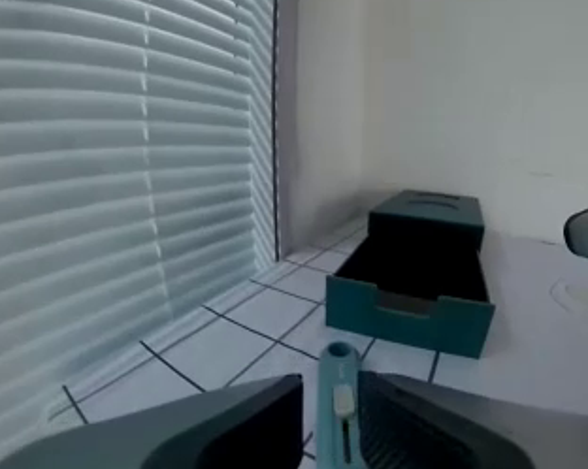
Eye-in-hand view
### Tell me the distance from the camera to the spot at pixel (489,211). (Unit: centimetres)
46.8

### From the camera, how far is the knife (centimetres)?
13.0

### The spot at pixel (338,29): less than 66 cm from camera? Write 1 for yes and 0 for no.
1

